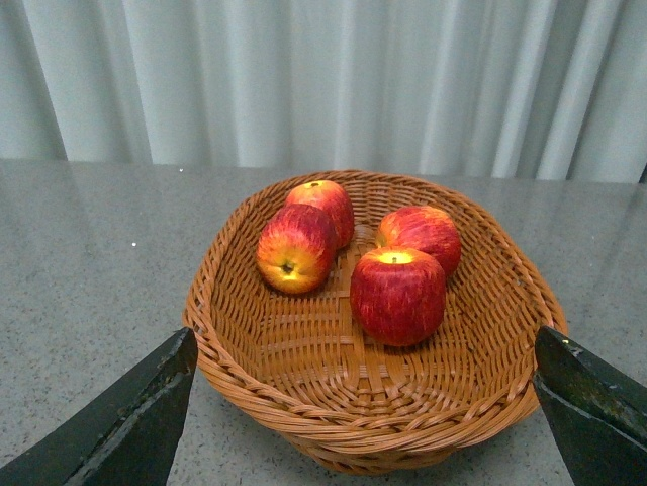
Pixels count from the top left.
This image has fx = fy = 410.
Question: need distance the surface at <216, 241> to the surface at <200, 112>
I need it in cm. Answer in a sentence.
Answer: The actual distance between the surface at <216, 241> and the surface at <200, 112> is close to 43.2 centimeters.

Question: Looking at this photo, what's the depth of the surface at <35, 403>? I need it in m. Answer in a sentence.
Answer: The camera sees the surface at <35, 403> at a depth of 0.262 meters.

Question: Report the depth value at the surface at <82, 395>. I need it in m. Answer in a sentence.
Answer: The camera is separated from the surface at <82, 395> by 0.268 meters.

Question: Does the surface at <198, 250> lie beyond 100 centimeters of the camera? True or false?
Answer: false

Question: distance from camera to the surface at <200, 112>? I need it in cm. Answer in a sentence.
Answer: From where the picture was taken, the surface at <200, 112> is about 66.8 centimeters away.

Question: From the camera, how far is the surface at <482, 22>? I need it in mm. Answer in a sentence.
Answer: The surface at <482, 22> appears at a camera distance of 568 millimeters.

